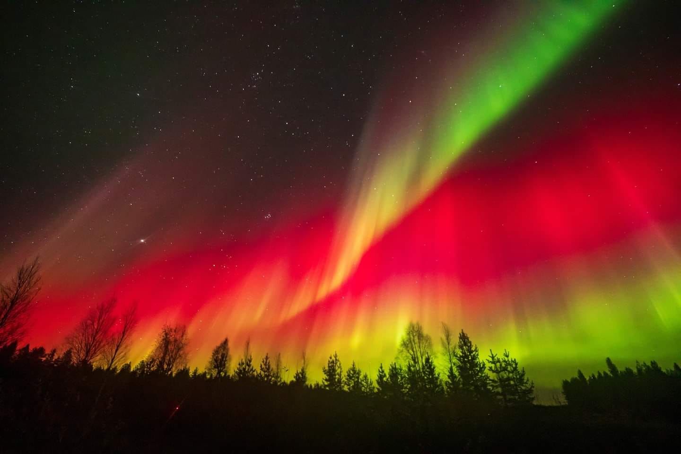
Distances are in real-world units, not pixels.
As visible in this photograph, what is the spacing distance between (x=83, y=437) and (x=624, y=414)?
248 ft

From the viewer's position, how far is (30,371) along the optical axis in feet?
90.6

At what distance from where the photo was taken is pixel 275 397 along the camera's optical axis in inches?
1489

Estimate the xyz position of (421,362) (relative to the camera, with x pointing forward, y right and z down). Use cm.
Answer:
(5988, 1747, 2908)

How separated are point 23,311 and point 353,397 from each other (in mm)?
42608

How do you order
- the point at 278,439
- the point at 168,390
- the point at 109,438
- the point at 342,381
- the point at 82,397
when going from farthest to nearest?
the point at 342,381
the point at 168,390
the point at 82,397
the point at 278,439
the point at 109,438

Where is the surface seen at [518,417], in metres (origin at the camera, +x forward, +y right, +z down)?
(31.83, 20.33, 21.79)

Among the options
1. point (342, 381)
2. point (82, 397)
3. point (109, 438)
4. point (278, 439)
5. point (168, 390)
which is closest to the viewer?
point (109, 438)

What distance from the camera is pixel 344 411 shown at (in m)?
33.3

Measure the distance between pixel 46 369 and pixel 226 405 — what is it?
62.7ft

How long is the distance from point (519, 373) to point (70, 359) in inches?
3033

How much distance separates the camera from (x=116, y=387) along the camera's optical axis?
3200cm

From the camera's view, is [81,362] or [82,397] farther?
[81,362]

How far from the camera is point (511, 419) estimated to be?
31.1 meters

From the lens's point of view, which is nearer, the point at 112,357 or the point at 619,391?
the point at 112,357

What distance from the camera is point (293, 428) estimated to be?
2638cm

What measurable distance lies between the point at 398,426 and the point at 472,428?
746 cm

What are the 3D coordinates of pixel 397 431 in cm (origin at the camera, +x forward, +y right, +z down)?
(2472, 507, 1814)

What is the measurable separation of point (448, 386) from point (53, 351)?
6977cm

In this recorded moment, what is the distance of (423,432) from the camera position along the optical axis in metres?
24.0

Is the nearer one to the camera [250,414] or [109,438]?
[109,438]

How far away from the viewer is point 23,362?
95.2 feet

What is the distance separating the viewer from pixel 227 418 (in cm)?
2753
